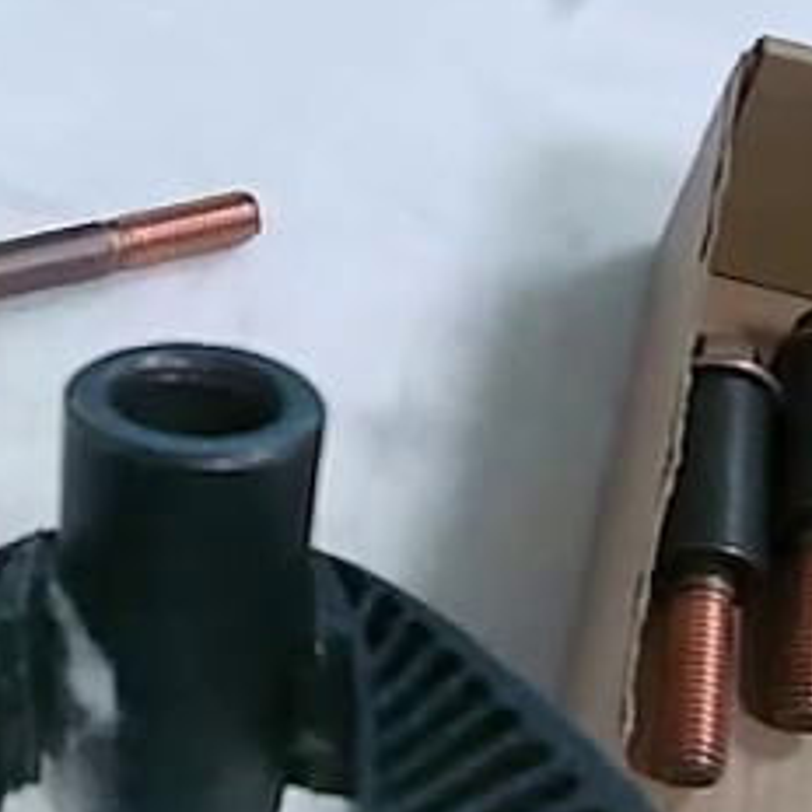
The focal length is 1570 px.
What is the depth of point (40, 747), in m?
0.129
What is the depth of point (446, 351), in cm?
27.3
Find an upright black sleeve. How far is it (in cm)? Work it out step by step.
Position in the image: (194, 523)
Opposite edges: (63, 598), (311, 612)
Apparent size = sqrt((311 - 63)**2 + (612 - 598)**2) = 248 px
Real size ~ 2.0 cm
Depth = focal length * real size / apparent size = 1570 * 2.0 / 248 = 12.7 cm
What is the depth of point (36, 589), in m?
0.128
